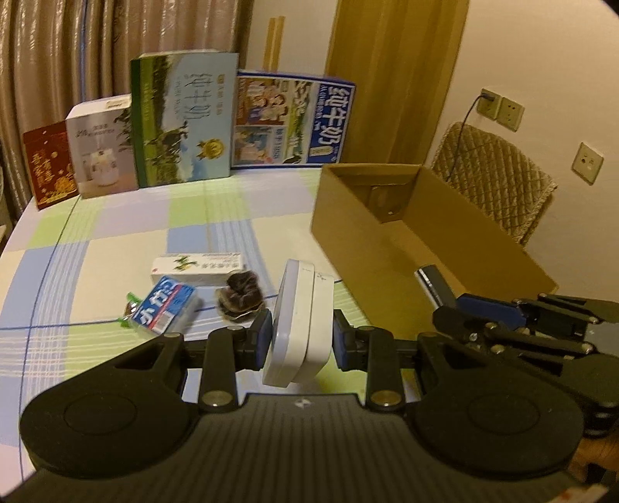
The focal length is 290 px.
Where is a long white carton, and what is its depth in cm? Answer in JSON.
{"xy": [197, 267], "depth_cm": 36.4}
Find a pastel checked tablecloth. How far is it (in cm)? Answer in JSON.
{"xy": [116, 248], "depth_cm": 39.5}
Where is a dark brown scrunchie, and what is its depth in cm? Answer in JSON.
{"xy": [240, 296], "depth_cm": 34.0}
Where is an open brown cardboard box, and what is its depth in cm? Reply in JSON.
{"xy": [387, 236], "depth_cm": 30.2}
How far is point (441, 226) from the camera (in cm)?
47.9
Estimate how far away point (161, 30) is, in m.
0.929
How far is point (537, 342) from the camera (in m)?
0.102
